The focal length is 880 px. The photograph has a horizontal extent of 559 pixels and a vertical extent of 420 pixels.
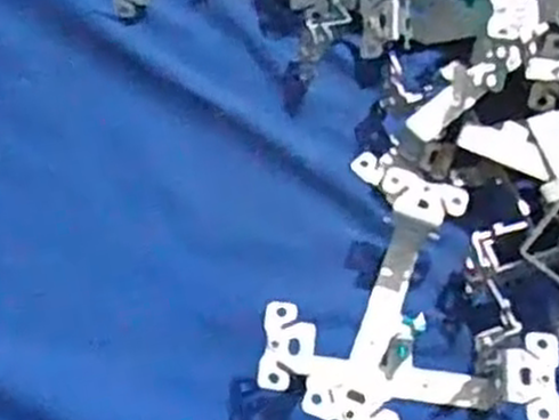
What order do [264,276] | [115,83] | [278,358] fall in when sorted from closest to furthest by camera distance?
[278,358]
[264,276]
[115,83]

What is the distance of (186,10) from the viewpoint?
43.4cm

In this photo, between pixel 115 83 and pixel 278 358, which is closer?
pixel 278 358

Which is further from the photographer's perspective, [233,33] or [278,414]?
[233,33]

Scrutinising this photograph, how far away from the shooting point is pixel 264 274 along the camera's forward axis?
374 millimetres

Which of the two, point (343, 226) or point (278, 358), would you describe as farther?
point (343, 226)

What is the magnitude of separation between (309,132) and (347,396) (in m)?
0.131

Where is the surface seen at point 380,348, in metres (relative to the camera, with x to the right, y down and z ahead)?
(0.040, 0.055, 0.356)

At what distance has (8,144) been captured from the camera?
404 millimetres

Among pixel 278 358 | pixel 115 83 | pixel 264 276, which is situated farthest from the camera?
pixel 115 83

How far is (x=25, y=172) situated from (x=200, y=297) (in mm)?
103

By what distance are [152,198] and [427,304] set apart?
5.05 inches

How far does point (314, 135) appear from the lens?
399mm

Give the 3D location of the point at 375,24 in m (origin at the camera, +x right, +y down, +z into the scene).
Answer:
(0.044, -0.085, 0.405)

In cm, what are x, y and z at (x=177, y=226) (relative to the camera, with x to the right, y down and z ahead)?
(-4.5, 0.7, 38.7)

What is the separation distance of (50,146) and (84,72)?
42mm

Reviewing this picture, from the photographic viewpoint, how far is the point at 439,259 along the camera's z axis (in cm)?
37.2

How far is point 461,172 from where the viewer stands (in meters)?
0.393

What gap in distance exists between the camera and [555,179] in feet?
1.167

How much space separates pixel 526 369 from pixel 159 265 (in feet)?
0.505

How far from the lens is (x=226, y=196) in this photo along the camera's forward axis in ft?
1.285

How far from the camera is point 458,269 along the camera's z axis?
0.370 meters

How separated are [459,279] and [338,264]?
0.163ft
